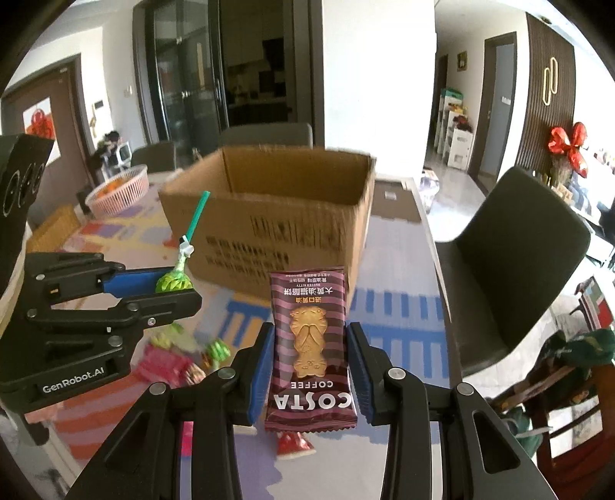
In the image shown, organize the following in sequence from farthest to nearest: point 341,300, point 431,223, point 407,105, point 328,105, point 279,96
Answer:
point 279,96
point 431,223
point 328,105
point 407,105
point 341,300

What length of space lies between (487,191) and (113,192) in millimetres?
3270

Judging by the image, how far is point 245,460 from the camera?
154 millimetres

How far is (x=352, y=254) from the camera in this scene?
0.197 metres

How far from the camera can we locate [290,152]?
288mm

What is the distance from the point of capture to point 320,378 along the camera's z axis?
98 mm

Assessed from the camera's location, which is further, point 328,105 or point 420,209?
point 328,105

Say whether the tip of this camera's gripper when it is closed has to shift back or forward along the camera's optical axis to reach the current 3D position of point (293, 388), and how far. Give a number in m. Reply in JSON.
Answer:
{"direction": "back", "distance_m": 0.035}

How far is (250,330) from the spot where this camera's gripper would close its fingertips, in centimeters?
15.5

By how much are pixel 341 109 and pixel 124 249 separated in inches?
47.60

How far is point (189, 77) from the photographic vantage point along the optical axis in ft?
3.762

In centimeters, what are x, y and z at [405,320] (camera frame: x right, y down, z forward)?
(11.3, 6.7, 26.3)

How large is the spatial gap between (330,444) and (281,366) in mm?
138

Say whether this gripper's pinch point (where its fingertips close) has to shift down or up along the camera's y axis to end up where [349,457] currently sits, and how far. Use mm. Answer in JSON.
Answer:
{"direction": "down", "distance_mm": 135}

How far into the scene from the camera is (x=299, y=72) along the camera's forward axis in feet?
3.654

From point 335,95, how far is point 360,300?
1.213 m

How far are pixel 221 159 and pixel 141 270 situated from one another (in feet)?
0.843

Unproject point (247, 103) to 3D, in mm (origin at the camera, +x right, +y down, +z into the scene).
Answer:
(-951, -2407, 2845)

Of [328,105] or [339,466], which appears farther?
[328,105]

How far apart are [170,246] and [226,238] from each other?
23.6 centimetres

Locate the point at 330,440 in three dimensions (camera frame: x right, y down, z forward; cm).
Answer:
(1.8, 15.8, 17.1)

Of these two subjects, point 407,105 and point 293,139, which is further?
point 407,105

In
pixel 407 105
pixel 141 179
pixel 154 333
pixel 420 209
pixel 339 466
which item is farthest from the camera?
pixel 407 105

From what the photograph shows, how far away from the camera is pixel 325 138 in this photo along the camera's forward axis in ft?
4.017

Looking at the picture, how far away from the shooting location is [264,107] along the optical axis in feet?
9.196

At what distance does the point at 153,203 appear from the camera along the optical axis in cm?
53.4

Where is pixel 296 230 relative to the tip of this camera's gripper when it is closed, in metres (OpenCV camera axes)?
(-0.013, -0.064, 0.064)
